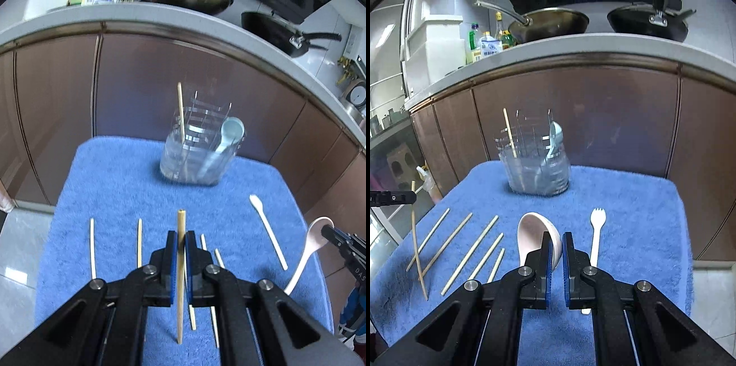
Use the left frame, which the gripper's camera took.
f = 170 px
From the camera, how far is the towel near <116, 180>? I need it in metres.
about 0.318 metres
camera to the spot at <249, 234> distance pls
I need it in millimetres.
about 315 millimetres
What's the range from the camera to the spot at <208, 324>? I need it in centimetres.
about 18.2 centimetres
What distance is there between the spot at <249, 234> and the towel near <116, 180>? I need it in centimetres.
about 28.1 centimetres
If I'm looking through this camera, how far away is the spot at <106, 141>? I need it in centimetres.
about 38.9 centimetres
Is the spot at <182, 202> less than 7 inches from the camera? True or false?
false
